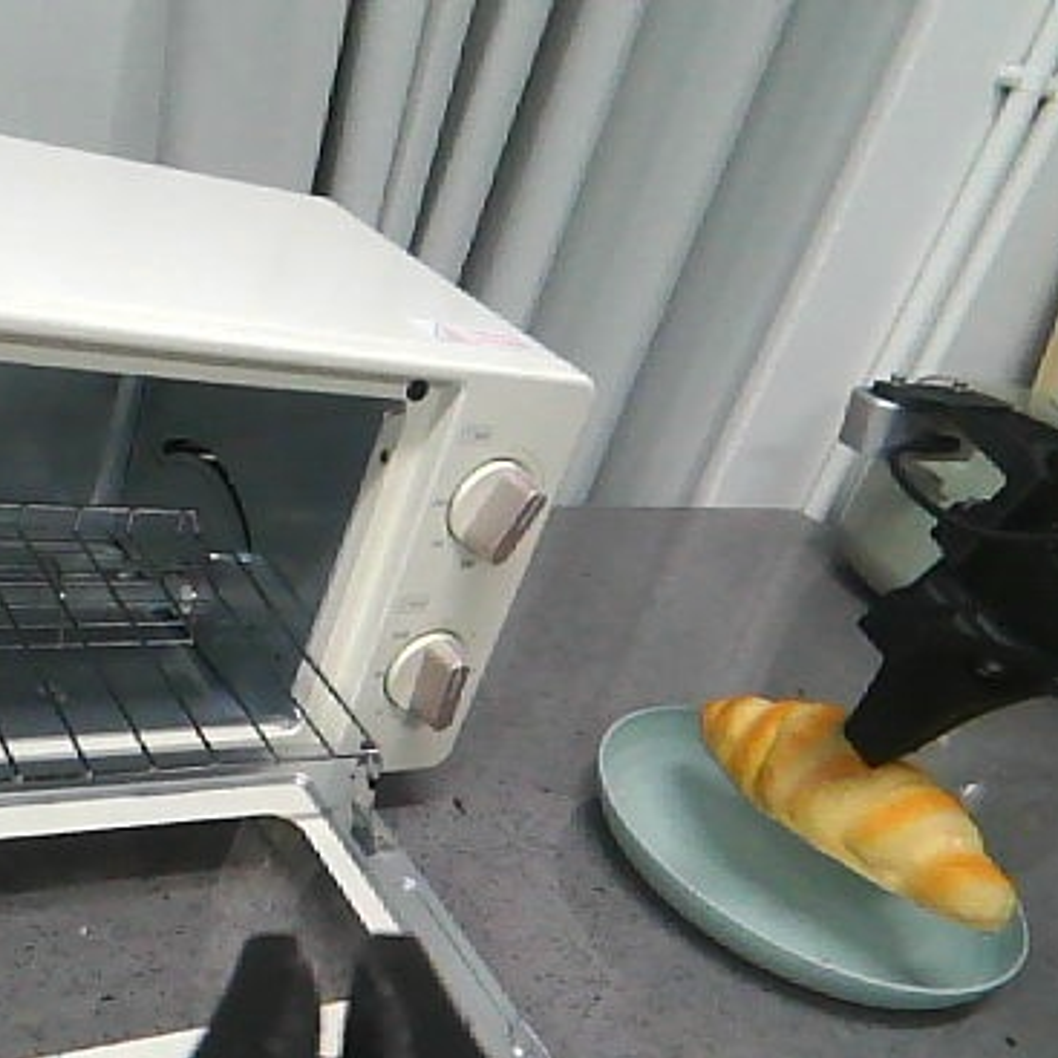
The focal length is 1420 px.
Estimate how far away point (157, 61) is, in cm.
70.1
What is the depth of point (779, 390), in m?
1.108
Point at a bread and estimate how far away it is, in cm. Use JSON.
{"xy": [892, 823], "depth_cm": 58.4}
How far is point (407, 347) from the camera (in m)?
0.475
